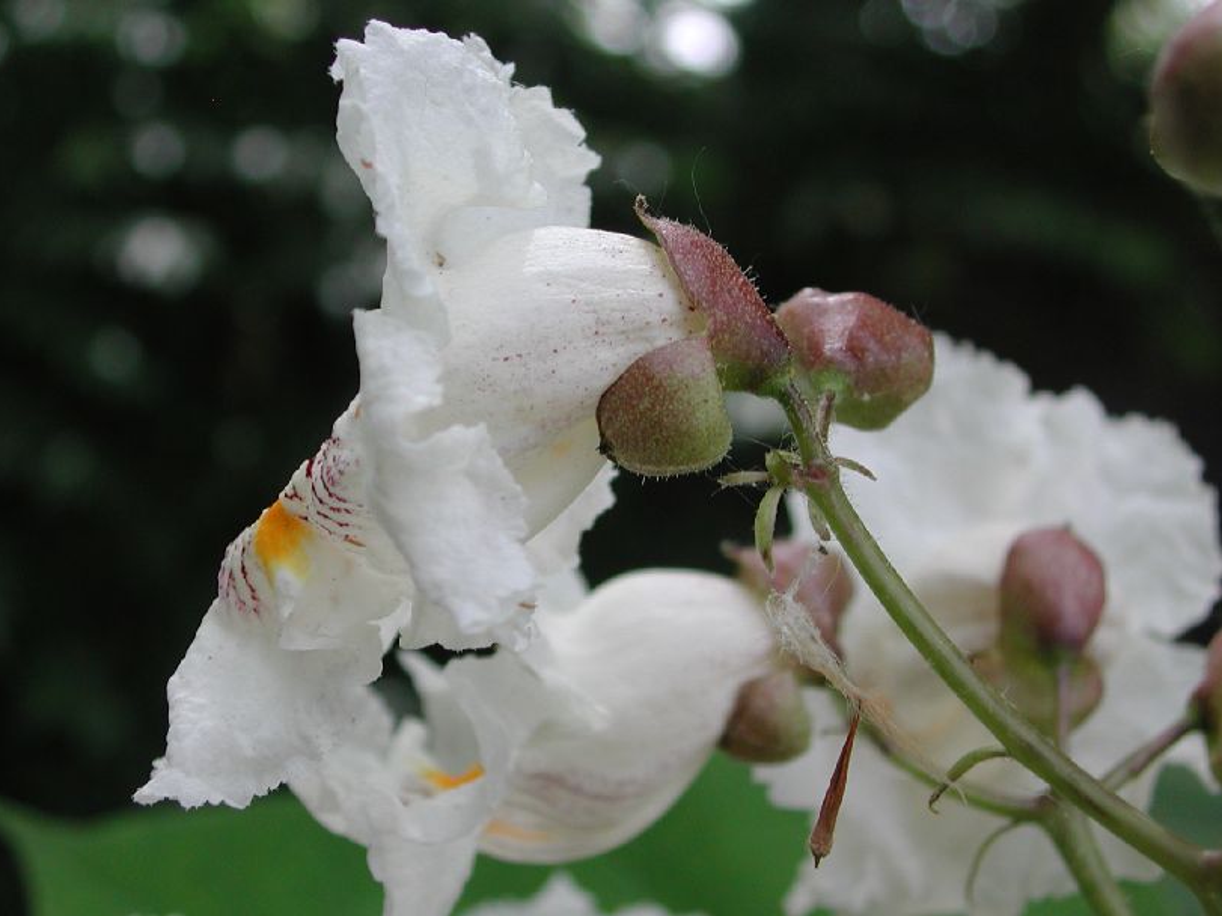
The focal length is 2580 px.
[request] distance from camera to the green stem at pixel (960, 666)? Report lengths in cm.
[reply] Approx. 16 cm
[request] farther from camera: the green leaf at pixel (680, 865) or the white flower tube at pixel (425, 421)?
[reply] The green leaf
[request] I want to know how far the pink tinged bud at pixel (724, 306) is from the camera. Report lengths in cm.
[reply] Approx. 16 cm
